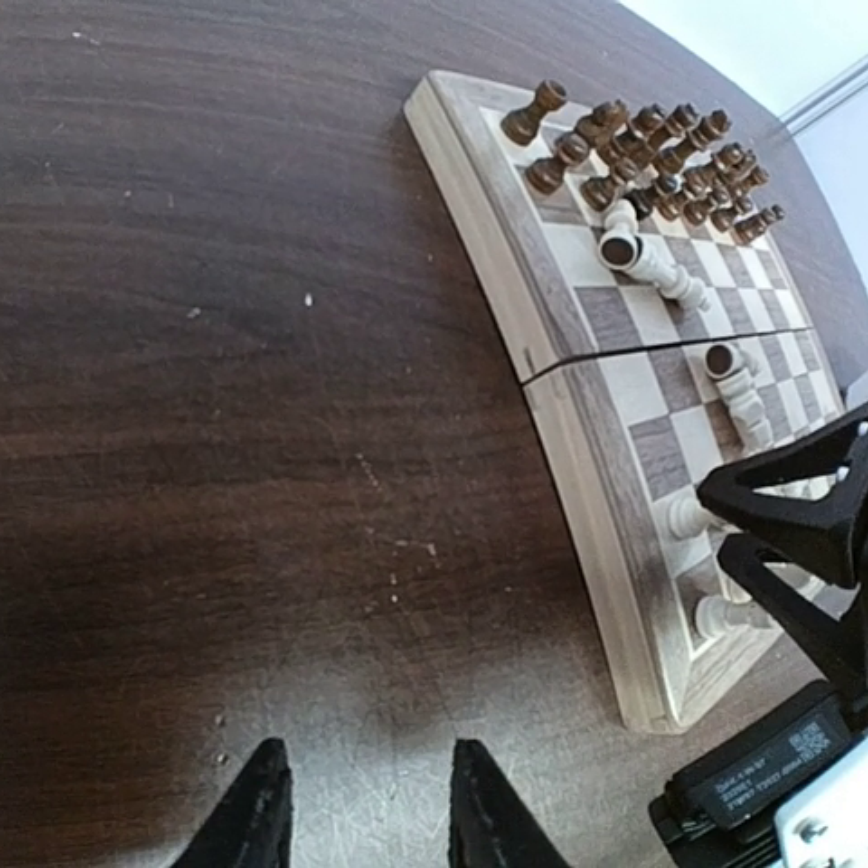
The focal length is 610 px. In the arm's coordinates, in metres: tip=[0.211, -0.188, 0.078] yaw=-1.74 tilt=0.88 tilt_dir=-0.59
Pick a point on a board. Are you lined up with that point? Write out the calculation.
Board: at (561, 308)
Going straight down, the gripper lands at: (260, 726)
Error right in the image ≈ 0.096 m
Error up in the image ≈ 0.141 m
Image right, in the arm's axes = (cos(yaw), sin(yaw)) = (cos(-1.74), sin(-1.74)) = (-0.168, -0.986)
Image up, in the arm's axes = (-sin(yaw), cos(yaw)) = (0.986, -0.168)
Move = error right × image right + error up × image up = 0.096 × (-0.168, -0.986) + 0.141 × (0.986, -0.168) = (0.123, -0.118) m
Goal = tip + move = (0.211, -0.188) + (0.123, -0.118) = (0.334, -0.306) m
Length of the move = √(0.123² + (-0.118)²) = 0.170 m
Lined up (within 0.02 m)? 0.170 ≥ 0.02, so no
